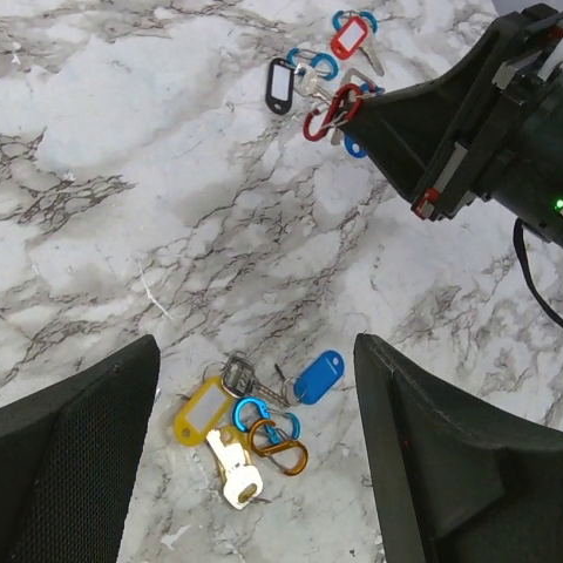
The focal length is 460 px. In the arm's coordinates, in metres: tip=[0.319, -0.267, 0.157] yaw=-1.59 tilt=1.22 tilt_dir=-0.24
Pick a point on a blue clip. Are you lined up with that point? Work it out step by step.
Blue clip: pixel (374, 24)
Going straight down, the gripper lands at: (140, 379)
Offset right in the picture ≈ 0.190 m
Offset up in the picture ≈ 0.342 m
Picture right, in the arm's axes = (cos(yaw), sin(yaw)) = (cos(-1.59), sin(-1.59)) = (-0.019, -1.000)
Picture up, in the arm's axes = (-sin(yaw), cos(yaw)) = (1.000, -0.019)
Move = offset right * picture right + offset up * picture up = 0.190 * (-0.019, -1.000) + 0.342 * (1.000, -0.019) = (0.338, -0.196) m
Goal = tip + move = (0.319, -0.267) + (0.338, -0.196) = (0.657, -0.463) m
Length of the move = sqrt(0.338^2 + (-0.196)^2) = 0.391 m
Lined up (within 0.02 m)? 0.391 >= 0.02, so no
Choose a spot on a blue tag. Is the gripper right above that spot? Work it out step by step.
Blue tag: pixel (323, 374)
Going straight down, the gripper lands at: (140, 379)
Offset right in the picture ≈ 0.128 m
Offset up in the picture ≈ 0.008 m
Picture right, in the arm's axes = (cos(yaw), sin(yaw)) = (cos(-1.59), sin(-1.59)) = (-0.019, -1.000)
Picture up, in the arm's axes = (-sin(yaw), cos(yaw)) = (1.000, -0.019)
Move = offset right * picture right + offset up * picture up = 0.128 * (-0.019, -1.000) + 0.008 * (1.000, -0.019) = (0.006, -0.128) m
Goal = tip + move = (0.319, -0.267) + (0.006, -0.128) = (0.325, -0.395) m
Length of the move = sqrt(0.006^2 + (-0.128)^2) = 0.128 m
Lined up (within 0.02 m)? 0.128 >= 0.02, so no
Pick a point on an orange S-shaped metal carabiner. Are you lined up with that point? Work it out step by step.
Orange S-shaped metal carabiner: pixel (265, 452)
Going straight down, the gripper lands at: (140, 379)
Offset right in the picture ≈ 0.079 m
Offset up in the picture ≈ -0.042 m
Picture right, in the arm's axes = (cos(yaw), sin(yaw)) = (cos(-1.59), sin(-1.59)) = (-0.019, -1.000)
Picture up, in the arm's axes = (-sin(yaw), cos(yaw)) = (1.000, -0.019)
Move = offset right * picture right + offset up * picture up = 0.079 * (-0.019, -1.000) + (-0.042) * (1.000, -0.019) = (-0.044, -0.078) m
Goal = tip + move = (0.319, -0.267) + (-0.044, -0.078) = (0.275, -0.345) m
Length of the move = sqrt((-0.044)^2 + (-0.078)^2) = 0.090 m
Lined up (within 0.02 m)? 0.090 >= 0.02, so no
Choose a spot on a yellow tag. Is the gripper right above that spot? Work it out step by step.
Yellow tag: pixel (210, 401)
Going straight down, the gripper lands at: (140, 379)
Offset right in the picture ≈ 0.041 m
Offset up in the picture ≈ -0.012 m
Picture right, in the arm's axes = (cos(yaw), sin(yaw)) = (cos(-1.59), sin(-1.59)) = (-0.019, -1.000)
Picture up, in the arm's axes = (-sin(yaw), cos(yaw)) = (1.000, -0.019)
Move = offset right * picture right + offset up * picture up = 0.041 * (-0.019, -1.000) + (-0.012) * (1.000, -0.019) = (-0.013, -0.041) m
Goal = tip + move = (0.319, -0.267) + (-0.013, -0.041) = (0.306, -0.308) m
Length of the move = sqrt((-0.013)^2 + (-0.041)^2) = 0.043 m
Lined up (within 0.02 m)? 0.043 >= 0.02, so no
